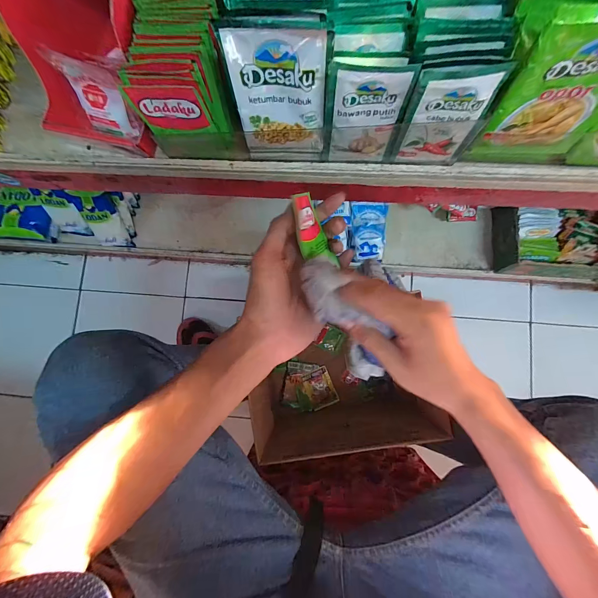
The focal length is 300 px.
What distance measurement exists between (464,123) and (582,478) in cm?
31.2

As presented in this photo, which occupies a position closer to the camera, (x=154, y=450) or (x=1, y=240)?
(x=154, y=450)

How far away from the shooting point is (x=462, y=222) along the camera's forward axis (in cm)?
68.6

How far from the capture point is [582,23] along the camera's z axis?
0.592 ft

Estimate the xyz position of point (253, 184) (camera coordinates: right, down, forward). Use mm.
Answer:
(-53, -135, 350)

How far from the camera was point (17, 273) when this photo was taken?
874mm

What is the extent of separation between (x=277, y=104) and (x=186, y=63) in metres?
0.076

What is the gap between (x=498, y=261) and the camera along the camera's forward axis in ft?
2.254

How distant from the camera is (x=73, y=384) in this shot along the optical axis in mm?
286

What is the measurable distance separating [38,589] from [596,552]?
375mm

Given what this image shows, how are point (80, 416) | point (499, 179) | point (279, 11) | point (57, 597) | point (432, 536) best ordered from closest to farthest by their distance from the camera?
point (57, 597), point (279, 11), point (80, 416), point (499, 179), point (432, 536)

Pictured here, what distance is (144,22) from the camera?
0.251m

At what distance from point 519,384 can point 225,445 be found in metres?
0.773

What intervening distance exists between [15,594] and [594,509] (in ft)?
1.295

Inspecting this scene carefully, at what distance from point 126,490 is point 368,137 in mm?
366

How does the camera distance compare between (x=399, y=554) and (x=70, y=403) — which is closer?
(x=70, y=403)

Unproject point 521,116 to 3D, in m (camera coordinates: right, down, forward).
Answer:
(0.181, -0.149, 0.242)

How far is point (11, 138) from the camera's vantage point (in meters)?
0.352

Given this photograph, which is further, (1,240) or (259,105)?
(1,240)

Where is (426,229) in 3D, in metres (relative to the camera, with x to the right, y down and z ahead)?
(0.303, -0.165, 0.708)

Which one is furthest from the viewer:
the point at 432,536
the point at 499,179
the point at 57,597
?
the point at 432,536

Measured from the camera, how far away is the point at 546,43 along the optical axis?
18.7 centimetres

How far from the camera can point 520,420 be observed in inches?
10.19
